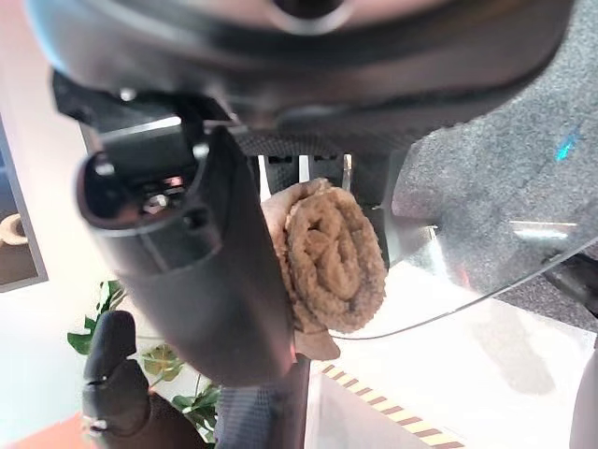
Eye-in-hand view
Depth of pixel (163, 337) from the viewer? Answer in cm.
~8.0 cm
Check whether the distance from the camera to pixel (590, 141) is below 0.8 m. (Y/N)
Y
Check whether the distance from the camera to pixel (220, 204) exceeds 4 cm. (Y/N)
Y
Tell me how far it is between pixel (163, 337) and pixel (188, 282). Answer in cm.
~2.5 cm
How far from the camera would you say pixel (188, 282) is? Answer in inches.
~2.6 in
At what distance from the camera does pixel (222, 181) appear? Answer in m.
~0.063 m
